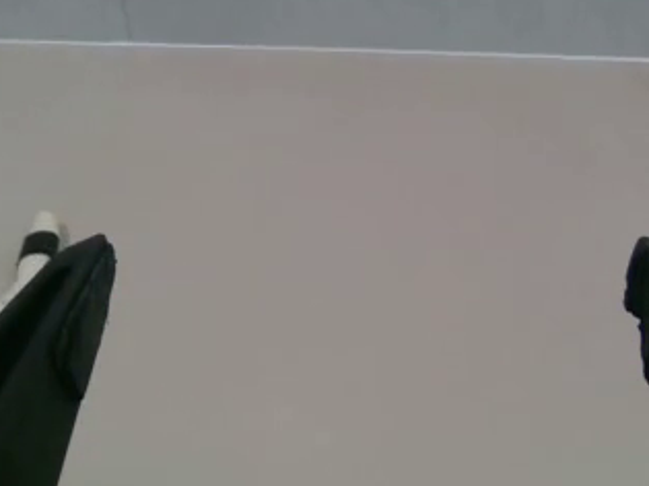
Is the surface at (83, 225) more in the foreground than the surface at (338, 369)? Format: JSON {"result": false}
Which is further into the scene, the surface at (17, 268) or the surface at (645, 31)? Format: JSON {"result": "surface at (645, 31)"}
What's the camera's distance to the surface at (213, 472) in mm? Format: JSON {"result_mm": 327}
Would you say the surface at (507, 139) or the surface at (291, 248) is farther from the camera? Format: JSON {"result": "surface at (507, 139)"}
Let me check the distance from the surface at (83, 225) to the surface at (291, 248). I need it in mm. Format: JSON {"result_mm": 148}
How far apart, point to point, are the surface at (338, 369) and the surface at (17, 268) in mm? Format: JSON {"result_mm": 219}
